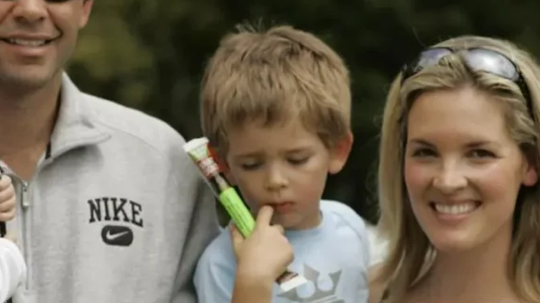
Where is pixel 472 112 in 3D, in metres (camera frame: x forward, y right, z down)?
(2.96, 0.46, -0.09)

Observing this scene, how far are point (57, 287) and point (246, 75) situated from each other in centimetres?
68

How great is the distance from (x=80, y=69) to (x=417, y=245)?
10282 millimetres

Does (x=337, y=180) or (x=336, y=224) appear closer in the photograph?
(x=336, y=224)

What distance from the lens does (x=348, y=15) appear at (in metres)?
14.3

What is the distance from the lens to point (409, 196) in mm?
3117

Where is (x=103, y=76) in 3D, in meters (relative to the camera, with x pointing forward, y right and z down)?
(13.06, -1.70, -0.77)

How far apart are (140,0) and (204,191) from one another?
1086cm

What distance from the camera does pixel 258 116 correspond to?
2.98 metres

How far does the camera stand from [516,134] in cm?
299

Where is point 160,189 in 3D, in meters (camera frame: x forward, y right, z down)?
(3.19, -0.27, 0.09)

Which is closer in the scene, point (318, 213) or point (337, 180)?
point (318, 213)

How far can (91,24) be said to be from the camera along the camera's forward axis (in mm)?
13332

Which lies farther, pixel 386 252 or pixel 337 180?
pixel 337 180

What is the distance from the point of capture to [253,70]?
305 centimetres

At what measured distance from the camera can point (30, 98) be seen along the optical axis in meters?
3.11

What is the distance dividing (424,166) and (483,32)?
37.9ft

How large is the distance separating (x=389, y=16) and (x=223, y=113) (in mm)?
11300

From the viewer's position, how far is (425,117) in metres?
3.02

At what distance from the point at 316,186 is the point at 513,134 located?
18.4 inches

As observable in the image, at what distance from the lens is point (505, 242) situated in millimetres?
3117
